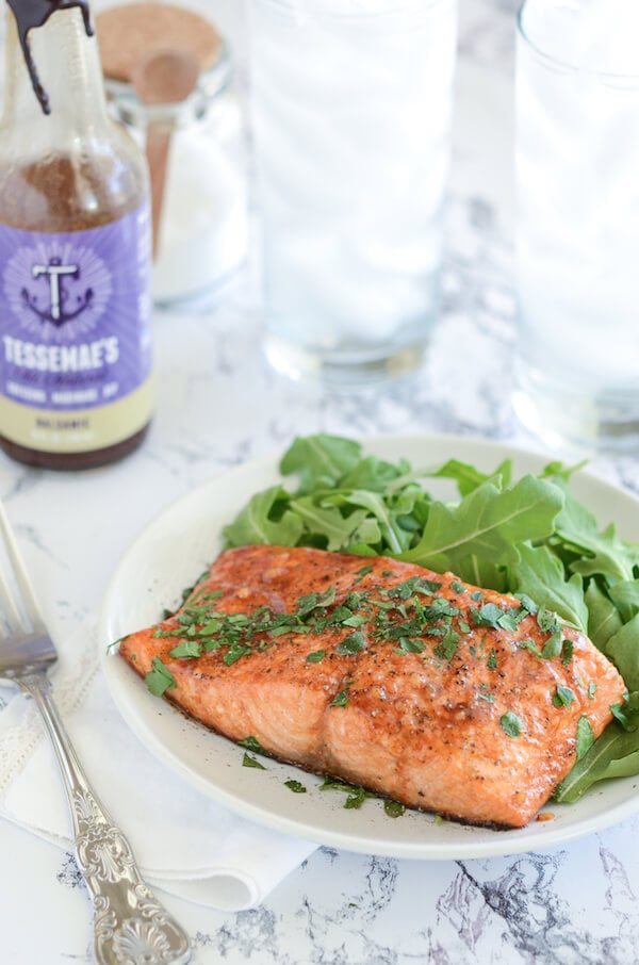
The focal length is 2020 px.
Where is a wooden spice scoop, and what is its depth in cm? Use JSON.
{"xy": [161, 91], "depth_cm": 78.3}
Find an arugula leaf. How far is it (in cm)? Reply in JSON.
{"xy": [488, 524], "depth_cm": 63.4}
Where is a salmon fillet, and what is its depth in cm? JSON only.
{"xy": [383, 677], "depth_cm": 58.4}
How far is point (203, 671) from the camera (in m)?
0.60
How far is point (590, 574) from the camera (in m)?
0.64
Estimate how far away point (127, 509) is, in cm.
74.2
